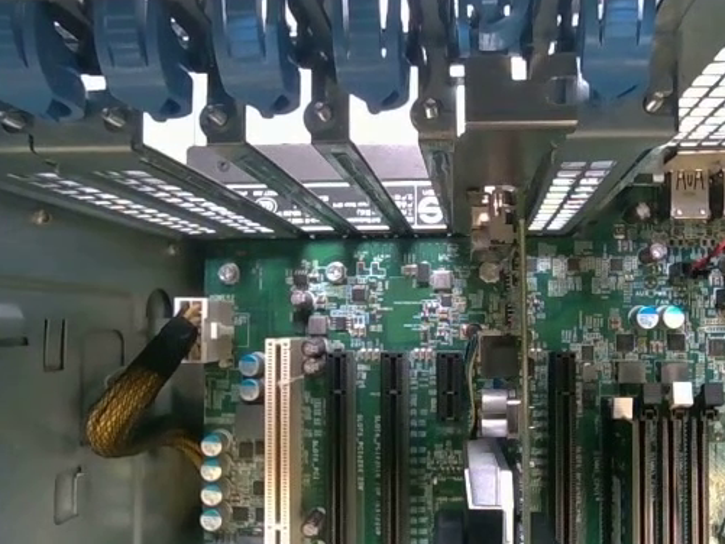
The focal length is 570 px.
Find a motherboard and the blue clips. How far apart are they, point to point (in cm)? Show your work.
Motherboard: pixel (405, 291), depth ~ 21.5 cm
Blue clips: pixel (368, 38), depth ~ 9.1 cm
Difference in the image plane ~ 3.6 cm
Depth difference = 21.5 - 9.1 = 12.4 cm
Straight-line distance = sqrt(difference in the image plane**2 + depth difference**2) = sqrt(3.6**2 + 12.4**2) = 12.9 cm
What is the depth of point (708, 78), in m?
0.127
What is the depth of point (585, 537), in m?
0.208
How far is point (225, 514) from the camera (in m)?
0.213
